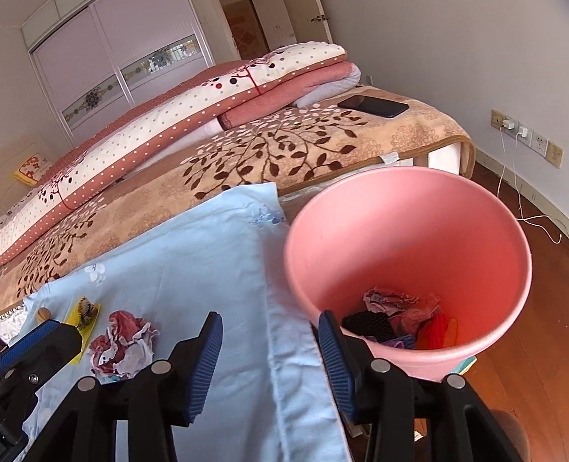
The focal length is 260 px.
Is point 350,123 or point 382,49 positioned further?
point 382,49

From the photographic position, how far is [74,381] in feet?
0.646

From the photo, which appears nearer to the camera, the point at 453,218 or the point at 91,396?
the point at 91,396

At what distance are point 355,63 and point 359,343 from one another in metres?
2.478

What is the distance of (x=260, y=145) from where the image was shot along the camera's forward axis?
18.51 inches

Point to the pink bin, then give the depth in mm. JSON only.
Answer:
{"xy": [406, 236], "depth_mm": 320}

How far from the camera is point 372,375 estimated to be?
0.071m

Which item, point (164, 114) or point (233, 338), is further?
point (164, 114)

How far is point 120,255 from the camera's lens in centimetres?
34.3

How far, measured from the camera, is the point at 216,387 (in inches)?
6.97

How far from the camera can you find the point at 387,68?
5.115 ft

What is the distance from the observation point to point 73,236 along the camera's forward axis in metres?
0.470

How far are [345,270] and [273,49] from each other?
3.518m

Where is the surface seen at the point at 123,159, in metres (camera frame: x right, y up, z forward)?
(-0.396, 0.188, 0.548)

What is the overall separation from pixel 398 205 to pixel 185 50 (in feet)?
8.368

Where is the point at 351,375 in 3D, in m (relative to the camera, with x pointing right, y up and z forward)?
(0.022, -0.045, 0.072)

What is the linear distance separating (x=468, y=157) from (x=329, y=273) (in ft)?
1.310

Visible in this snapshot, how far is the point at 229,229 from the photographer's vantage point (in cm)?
32.3
